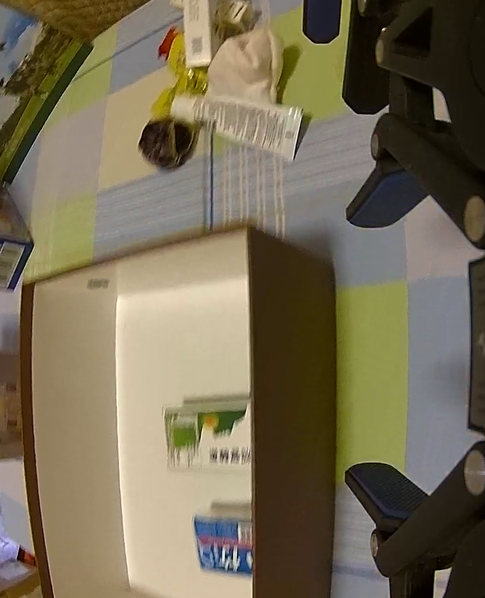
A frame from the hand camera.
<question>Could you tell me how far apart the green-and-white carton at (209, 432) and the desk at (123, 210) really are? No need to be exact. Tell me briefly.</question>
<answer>Estimated: 27 cm.</answer>
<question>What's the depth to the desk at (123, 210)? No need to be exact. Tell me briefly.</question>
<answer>Its depth is about 47 cm.</answer>
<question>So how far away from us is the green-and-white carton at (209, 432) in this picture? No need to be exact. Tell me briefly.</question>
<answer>Around 33 cm.</answer>
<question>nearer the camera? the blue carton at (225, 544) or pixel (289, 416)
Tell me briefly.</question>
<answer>Pixel (289, 416) is nearer.</answer>
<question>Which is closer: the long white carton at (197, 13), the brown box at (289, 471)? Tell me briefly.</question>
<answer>The brown box is closer.</answer>
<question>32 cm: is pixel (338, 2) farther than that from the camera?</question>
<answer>No.</answer>
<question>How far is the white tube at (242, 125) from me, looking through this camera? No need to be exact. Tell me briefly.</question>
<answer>Its depth is about 37 cm.</answer>
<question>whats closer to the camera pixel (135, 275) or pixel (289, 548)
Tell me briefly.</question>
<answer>Pixel (289, 548).</answer>
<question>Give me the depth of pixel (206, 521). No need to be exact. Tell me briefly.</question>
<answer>It's roughly 32 cm from the lens.</answer>
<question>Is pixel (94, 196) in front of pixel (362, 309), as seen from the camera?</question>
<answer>No.</answer>
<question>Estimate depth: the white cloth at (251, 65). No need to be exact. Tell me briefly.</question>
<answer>I'd estimate 33 cm.</answer>
